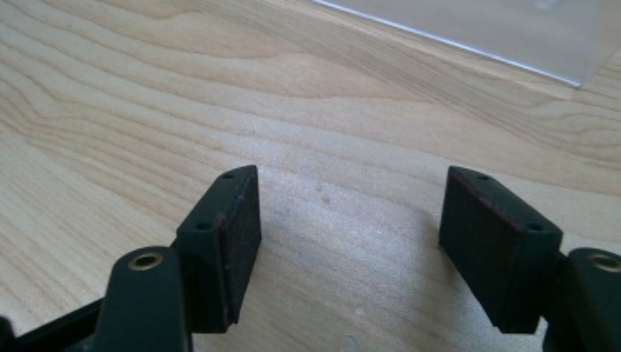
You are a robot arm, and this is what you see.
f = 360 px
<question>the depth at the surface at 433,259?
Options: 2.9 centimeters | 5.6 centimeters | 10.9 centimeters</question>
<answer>10.9 centimeters</answer>
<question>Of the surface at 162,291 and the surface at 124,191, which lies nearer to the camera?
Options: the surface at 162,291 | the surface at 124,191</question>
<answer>the surface at 162,291</answer>
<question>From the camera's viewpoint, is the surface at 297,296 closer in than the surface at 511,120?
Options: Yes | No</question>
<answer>Yes</answer>
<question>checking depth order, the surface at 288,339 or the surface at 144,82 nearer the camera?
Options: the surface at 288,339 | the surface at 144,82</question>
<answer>the surface at 288,339</answer>
